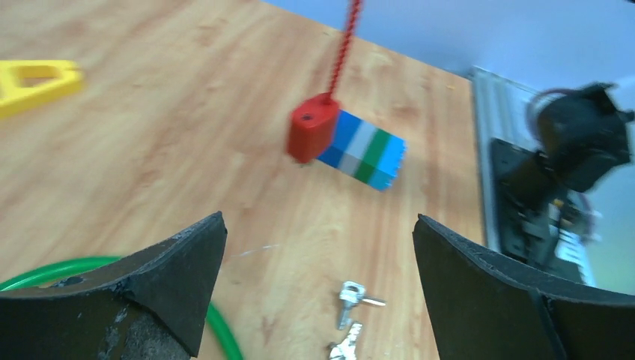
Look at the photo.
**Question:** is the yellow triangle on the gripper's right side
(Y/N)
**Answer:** N

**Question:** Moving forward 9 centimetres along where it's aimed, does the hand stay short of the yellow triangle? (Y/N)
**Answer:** Y

